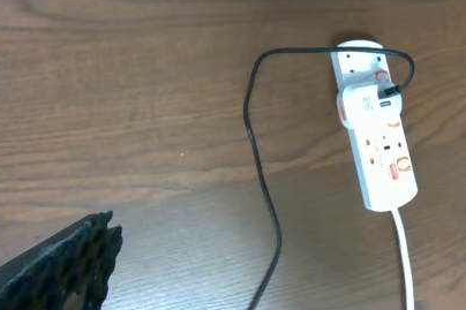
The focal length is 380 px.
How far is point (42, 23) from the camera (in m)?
0.43
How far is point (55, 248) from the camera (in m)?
0.08
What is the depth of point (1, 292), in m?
0.06
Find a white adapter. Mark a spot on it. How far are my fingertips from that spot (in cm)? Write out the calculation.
Where the fingertips would meet: at (284, 238), depth ~ 9.5 cm
White adapter: at (369, 114), depth ~ 41.7 cm
Forward = object depth - fingertip depth = 41.7 - 9.5 = 32.2 cm
Right of the fingertips ~ 9.5 cm
Down from the fingertips ~ -2.0 cm
Total distance = sqrt(forward**2 + right**2 + down**2) = sqrt(32.2**2 + 9.5**2 + (-2.0)**2) = 33.6 cm
